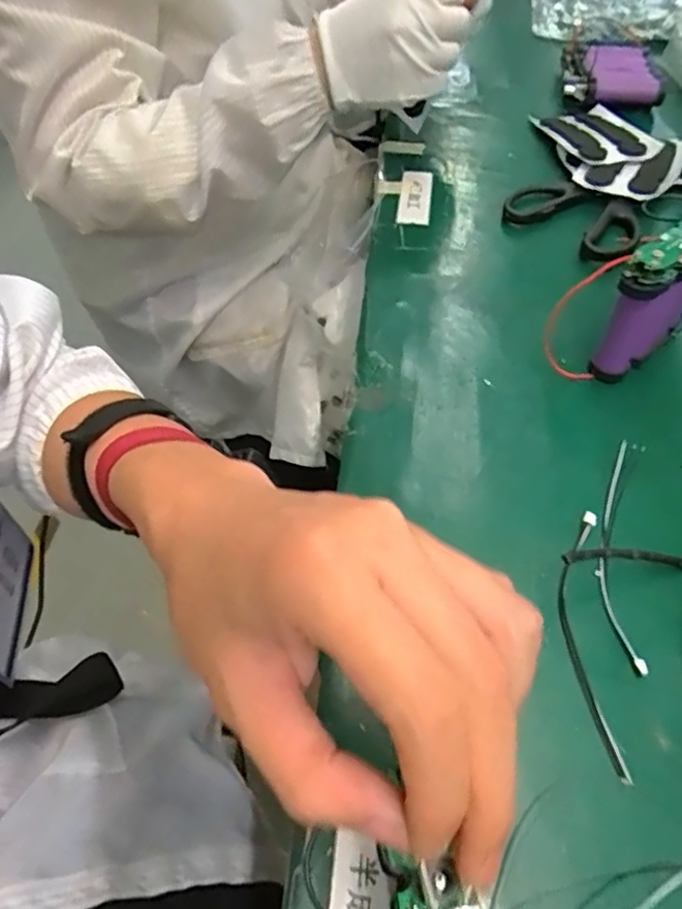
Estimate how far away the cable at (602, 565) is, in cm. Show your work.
Opposite edges: (621, 441), (643, 678)
Physical size: about 12.7 cm
Size in pixels = sqrt((643 - 621)^2 + (678 - 441)^2) = 238 px
Focal length: about 630 px
Depth = focal length * physical size / size in pixels = 630 * 12.7 / 238 = 33.6 cm
